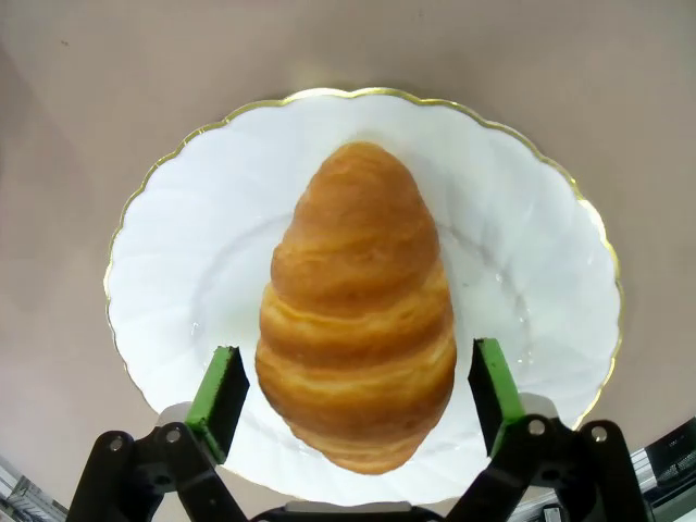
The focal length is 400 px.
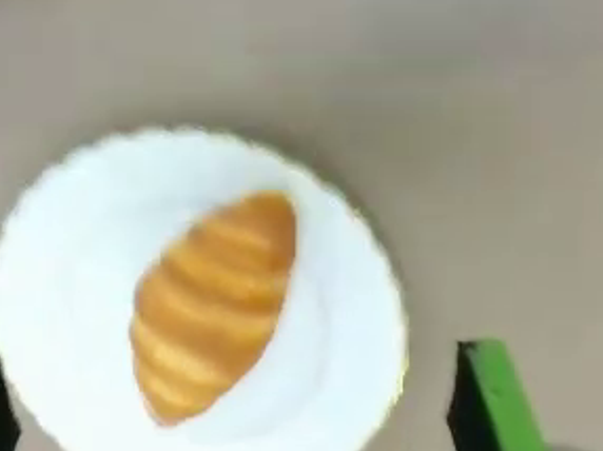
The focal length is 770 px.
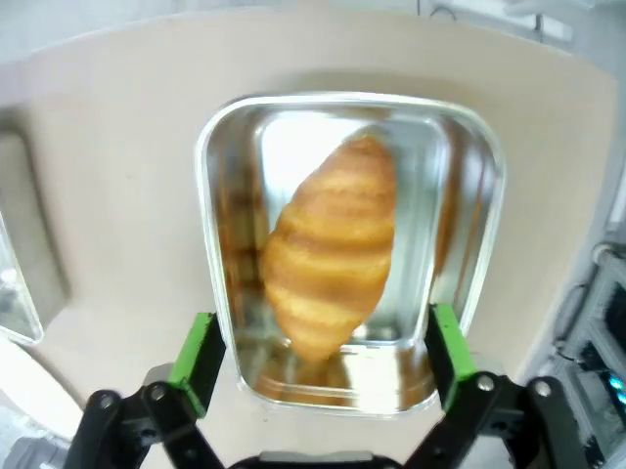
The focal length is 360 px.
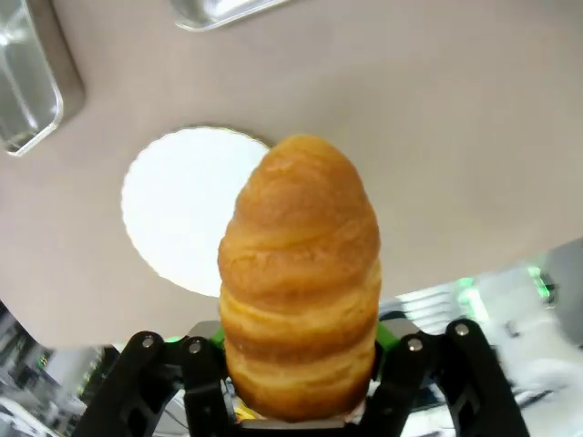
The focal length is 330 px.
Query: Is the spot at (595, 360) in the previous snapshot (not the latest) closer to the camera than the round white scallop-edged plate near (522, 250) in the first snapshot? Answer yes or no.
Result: No
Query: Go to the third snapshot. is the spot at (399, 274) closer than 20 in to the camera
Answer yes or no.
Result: Yes
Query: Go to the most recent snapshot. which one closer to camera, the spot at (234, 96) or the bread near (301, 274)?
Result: bread near (301, 274)
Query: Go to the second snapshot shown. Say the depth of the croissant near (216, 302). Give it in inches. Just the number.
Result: 12.2
